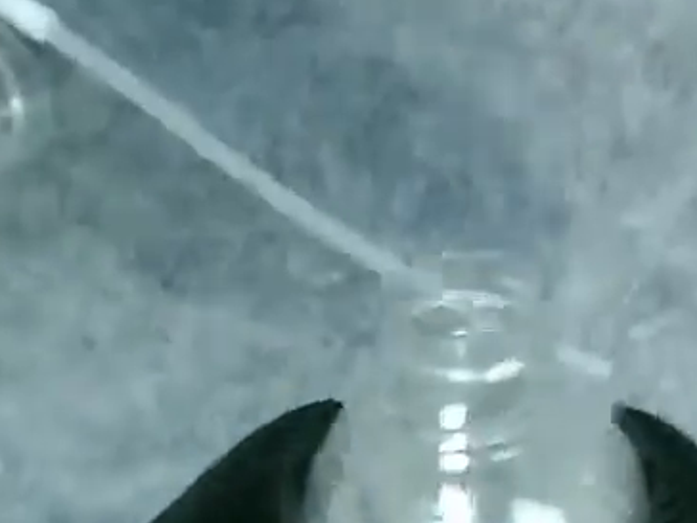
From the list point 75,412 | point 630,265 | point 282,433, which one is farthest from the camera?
point 75,412

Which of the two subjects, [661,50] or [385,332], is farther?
[385,332]

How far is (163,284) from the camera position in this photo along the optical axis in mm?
148

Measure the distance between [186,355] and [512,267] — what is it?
0.189 feet

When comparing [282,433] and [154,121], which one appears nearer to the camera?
[282,433]

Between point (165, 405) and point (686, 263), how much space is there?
0.092 m

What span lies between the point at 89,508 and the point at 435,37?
4.15 inches

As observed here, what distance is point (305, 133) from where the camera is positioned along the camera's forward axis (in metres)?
0.136

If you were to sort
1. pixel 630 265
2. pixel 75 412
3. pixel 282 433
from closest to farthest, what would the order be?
1. pixel 282 433
2. pixel 630 265
3. pixel 75 412

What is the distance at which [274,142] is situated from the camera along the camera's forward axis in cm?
13.7

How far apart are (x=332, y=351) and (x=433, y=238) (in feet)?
0.088

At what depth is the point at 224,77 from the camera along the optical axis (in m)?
0.135

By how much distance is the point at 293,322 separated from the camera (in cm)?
14.8

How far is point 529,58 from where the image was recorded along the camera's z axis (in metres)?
0.128

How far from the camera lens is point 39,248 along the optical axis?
14.8cm

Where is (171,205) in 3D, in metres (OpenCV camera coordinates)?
(-0.028, -0.009, 0.143)

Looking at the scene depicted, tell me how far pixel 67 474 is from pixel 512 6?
11.2cm

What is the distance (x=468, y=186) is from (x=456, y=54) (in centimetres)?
2.1

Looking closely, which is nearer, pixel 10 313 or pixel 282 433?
pixel 282 433

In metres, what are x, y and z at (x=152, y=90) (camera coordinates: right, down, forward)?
(-0.029, -0.026, 0.137)

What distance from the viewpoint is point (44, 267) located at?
5.88 inches

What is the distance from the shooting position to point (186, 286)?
5.81 inches

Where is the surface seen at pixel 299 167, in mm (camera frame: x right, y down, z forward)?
(-8, -15, 138)
